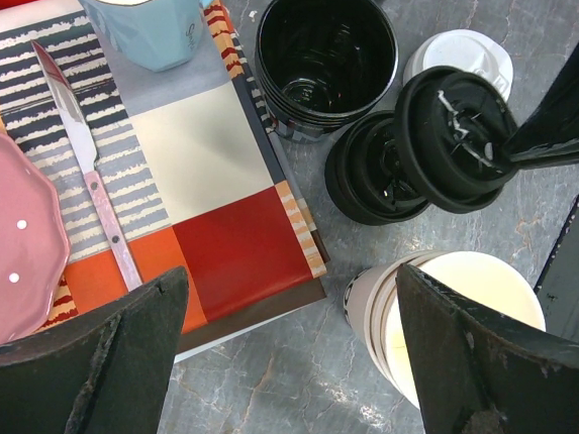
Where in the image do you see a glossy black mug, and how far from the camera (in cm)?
(325,52), 30.1 cm

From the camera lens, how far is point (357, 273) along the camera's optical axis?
0.34 m

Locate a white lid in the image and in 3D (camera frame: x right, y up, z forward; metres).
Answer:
(471, 53), at (0.158, 0.142, 0.341)

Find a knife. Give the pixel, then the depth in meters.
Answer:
[89,161], 0.323 meters

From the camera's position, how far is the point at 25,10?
32.4 centimetres

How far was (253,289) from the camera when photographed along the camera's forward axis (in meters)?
0.33

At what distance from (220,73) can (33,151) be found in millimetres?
165

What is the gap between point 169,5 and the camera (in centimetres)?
24.5

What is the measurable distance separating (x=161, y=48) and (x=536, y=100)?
346 millimetres

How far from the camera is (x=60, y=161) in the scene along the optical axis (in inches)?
12.74

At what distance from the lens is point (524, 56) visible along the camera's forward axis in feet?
1.26

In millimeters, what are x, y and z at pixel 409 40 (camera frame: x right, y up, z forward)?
(113, 166, 372)

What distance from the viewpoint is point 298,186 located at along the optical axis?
346mm

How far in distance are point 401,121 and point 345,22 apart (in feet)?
0.32

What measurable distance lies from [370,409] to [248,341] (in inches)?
4.74

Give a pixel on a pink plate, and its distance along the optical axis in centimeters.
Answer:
[7, 243], 30.5 centimeters

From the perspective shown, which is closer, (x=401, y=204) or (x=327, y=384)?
(x=401, y=204)

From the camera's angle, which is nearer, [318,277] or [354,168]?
[354,168]

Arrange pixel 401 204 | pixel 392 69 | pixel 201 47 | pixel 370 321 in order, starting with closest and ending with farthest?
pixel 370 321 < pixel 392 69 < pixel 401 204 < pixel 201 47

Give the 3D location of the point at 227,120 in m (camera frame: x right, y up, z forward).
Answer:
(-0.052, 0.082, 0.339)

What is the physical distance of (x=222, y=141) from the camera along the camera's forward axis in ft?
1.11

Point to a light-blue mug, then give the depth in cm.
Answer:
(143, 16), 24.4 cm
